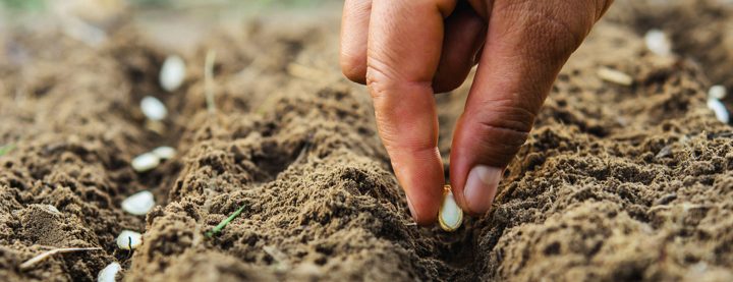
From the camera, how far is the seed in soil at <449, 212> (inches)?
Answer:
13.5 inches.
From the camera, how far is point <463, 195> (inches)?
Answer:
13.2 inches.
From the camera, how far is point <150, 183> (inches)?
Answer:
16.8 inches.
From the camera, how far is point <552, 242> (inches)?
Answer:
11.7 inches.
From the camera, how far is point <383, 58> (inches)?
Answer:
13.1 inches.
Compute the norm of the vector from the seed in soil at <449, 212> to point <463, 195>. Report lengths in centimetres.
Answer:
1.1 centimetres.
